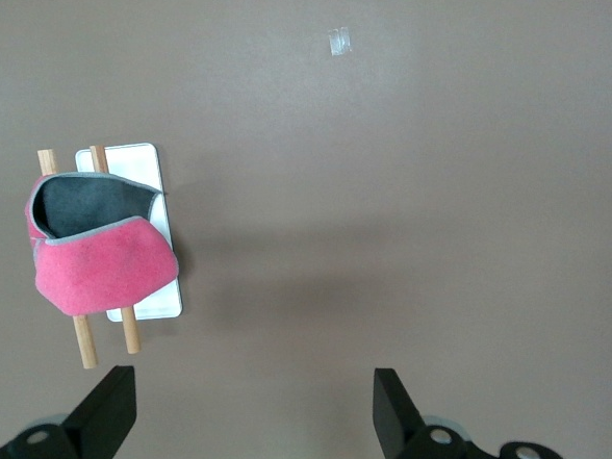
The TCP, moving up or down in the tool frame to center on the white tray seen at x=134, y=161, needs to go 4.3 inches up.
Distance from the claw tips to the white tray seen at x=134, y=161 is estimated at 16.9 inches.
